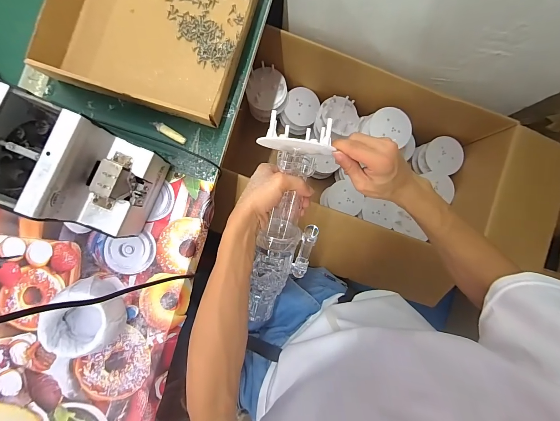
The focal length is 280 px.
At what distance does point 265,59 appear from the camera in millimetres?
701

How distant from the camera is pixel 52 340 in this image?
1.225 ft

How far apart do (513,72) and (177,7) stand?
0.67 metres

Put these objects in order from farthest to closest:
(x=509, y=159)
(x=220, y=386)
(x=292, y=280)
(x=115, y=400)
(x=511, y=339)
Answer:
1. (x=509, y=159)
2. (x=292, y=280)
3. (x=115, y=400)
4. (x=220, y=386)
5. (x=511, y=339)

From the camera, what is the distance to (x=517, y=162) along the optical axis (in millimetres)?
648

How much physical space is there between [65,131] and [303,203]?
0.30 meters

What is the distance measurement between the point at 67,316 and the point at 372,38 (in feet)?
2.57

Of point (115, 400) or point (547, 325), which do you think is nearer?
point (547, 325)

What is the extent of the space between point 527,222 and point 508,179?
11.0cm

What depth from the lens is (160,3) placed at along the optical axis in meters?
0.47

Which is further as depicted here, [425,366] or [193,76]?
[193,76]

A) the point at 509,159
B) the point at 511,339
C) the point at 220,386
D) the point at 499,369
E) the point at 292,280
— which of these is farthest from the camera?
the point at 509,159

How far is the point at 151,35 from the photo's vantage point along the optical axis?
46.8 cm

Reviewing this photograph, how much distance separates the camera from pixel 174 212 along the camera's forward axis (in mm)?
452

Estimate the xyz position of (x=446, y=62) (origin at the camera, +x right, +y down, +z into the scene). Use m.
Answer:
(0.361, -0.320, 0.612)

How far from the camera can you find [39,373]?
0.42 metres

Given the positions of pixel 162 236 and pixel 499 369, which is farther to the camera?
pixel 162 236

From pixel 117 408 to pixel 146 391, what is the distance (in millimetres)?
46

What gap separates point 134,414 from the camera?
0.43 metres

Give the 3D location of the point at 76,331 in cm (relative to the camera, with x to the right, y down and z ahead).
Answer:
(-29.5, 17.5, 40.9)

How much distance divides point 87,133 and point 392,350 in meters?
0.44

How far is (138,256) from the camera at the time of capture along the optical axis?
17.49 inches

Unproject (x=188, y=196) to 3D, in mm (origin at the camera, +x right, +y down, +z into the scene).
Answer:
(-148, -23, 456)
